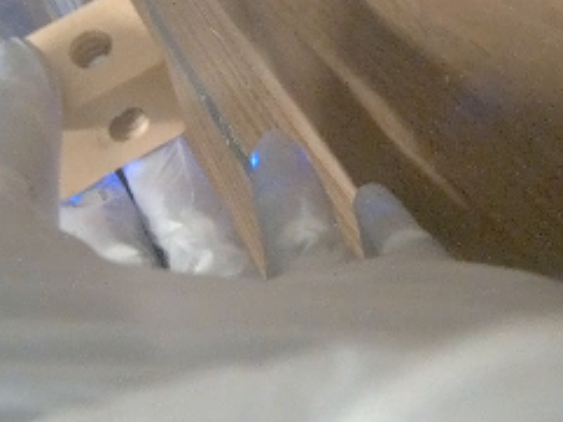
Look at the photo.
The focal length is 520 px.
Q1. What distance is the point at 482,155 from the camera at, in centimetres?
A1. Roughly 16.1 cm

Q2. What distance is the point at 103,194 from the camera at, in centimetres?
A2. Roughly 14.7 cm

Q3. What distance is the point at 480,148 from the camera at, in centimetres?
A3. Roughly 16.1 cm

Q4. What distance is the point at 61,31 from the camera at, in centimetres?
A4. Roughly 12.6 cm

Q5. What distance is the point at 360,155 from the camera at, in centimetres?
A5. Roughly 22.3 cm

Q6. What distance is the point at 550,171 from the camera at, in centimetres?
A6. Roughly 14.1 cm

